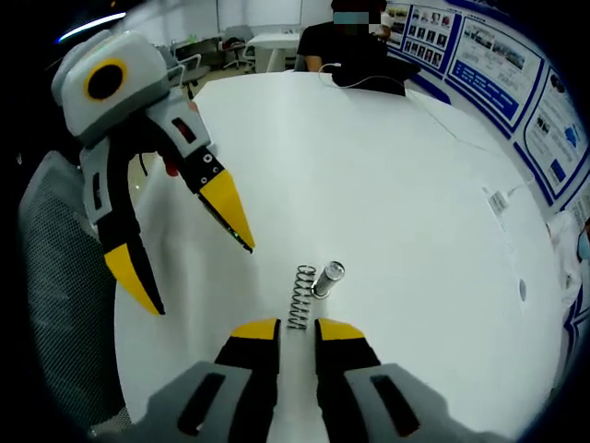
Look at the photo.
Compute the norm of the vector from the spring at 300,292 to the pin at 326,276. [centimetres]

Roughly 5.7 centimeters.

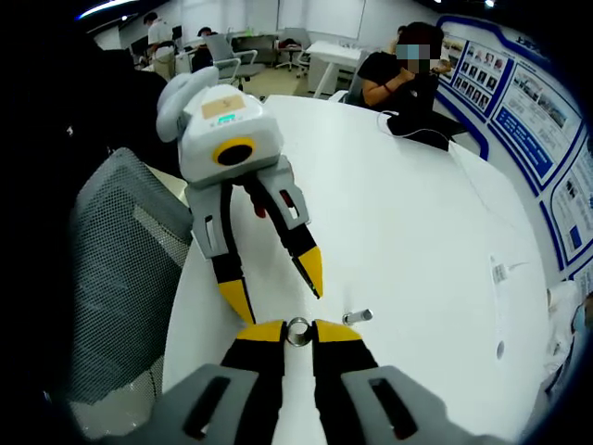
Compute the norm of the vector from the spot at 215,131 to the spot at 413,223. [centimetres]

Roughly 32.0 centimeters.

